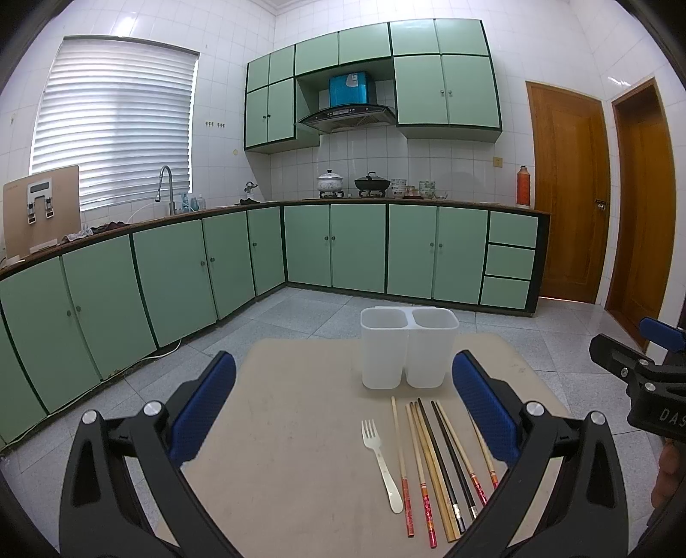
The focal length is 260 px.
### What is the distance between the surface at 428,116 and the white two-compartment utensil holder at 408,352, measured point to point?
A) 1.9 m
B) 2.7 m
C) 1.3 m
A) 1.9 m

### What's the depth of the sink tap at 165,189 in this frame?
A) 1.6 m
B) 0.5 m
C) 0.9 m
A) 1.6 m

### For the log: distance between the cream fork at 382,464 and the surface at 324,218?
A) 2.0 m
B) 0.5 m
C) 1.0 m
A) 2.0 m

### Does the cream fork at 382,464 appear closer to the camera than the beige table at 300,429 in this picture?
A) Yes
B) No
A) Yes

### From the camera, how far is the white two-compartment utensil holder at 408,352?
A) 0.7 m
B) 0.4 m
B) 0.4 m

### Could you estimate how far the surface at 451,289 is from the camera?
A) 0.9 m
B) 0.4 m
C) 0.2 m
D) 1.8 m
D) 1.8 m

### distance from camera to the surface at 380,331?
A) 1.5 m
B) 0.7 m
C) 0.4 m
C) 0.4 m

